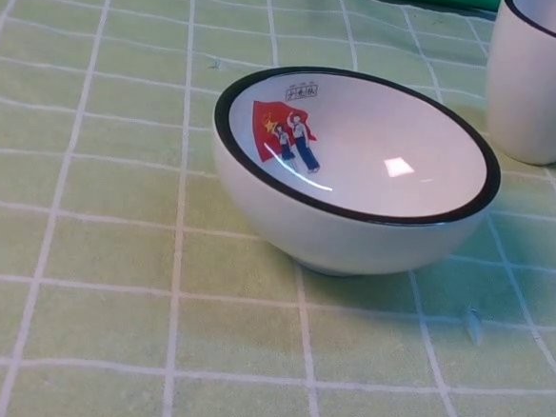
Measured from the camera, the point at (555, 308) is 35.6 cm away.
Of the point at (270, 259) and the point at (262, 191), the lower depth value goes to the point at (262, 191).
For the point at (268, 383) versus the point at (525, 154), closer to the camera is the point at (268, 383).
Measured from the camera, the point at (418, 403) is 29.9 cm away.
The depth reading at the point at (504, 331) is 33.8 cm.
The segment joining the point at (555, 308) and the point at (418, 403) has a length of 9.3 cm.
